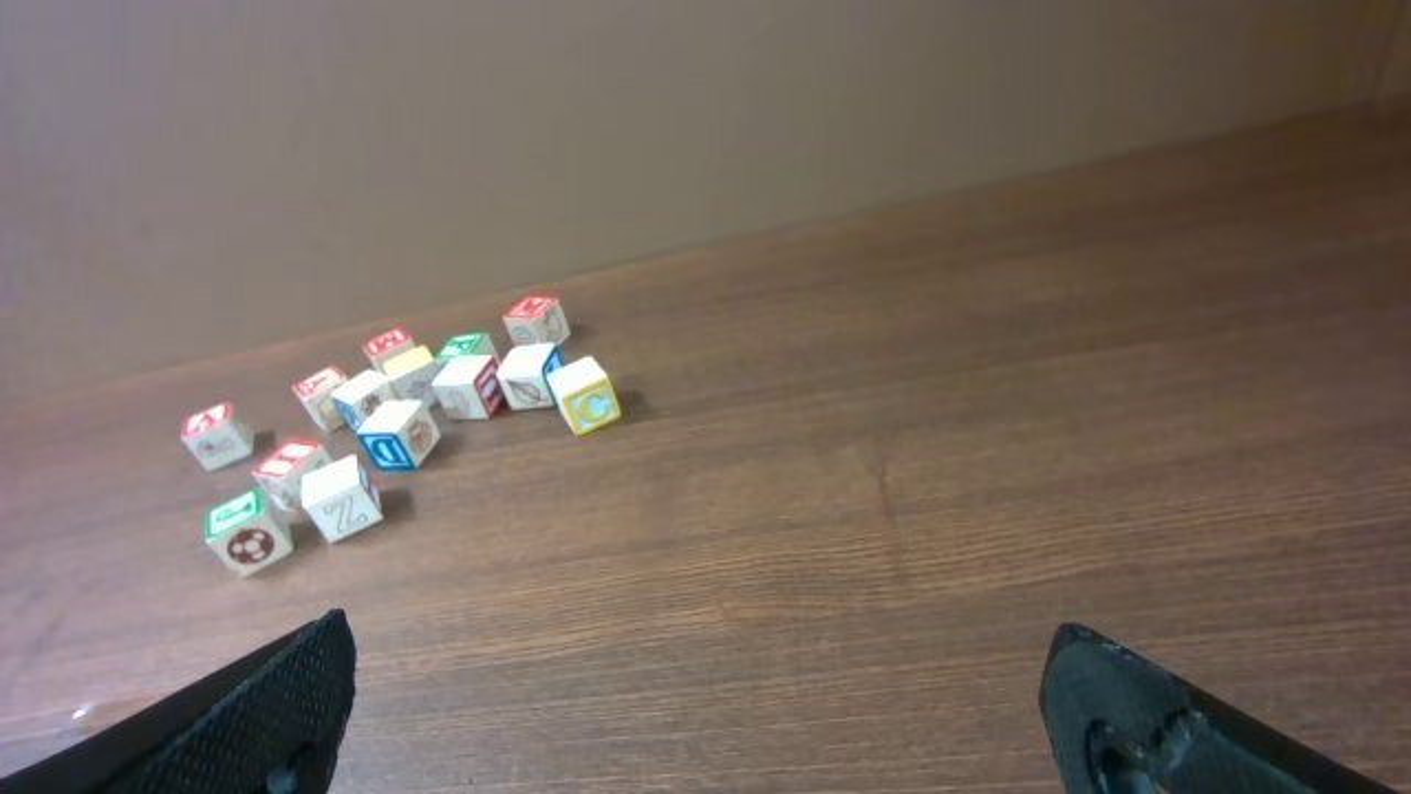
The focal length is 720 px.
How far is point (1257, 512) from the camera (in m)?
0.273
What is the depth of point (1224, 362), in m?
0.345
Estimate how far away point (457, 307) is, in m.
0.616
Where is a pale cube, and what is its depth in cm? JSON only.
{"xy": [217, 437], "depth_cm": 47.2}
